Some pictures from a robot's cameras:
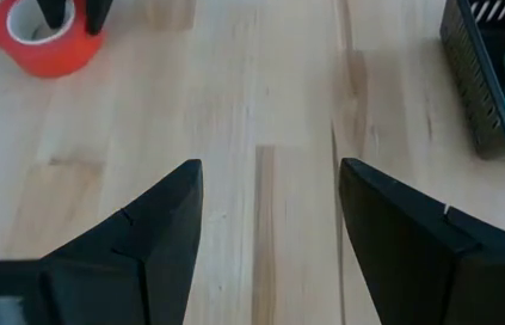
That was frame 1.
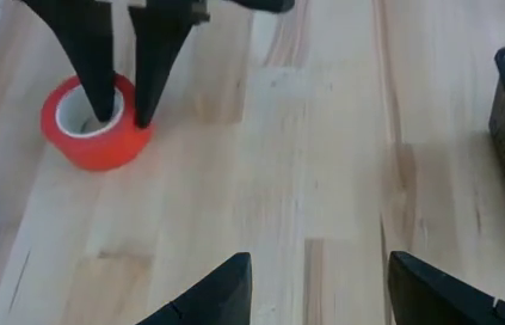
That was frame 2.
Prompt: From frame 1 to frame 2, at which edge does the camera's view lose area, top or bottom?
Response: bottom

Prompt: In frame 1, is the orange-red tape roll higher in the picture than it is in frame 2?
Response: yes

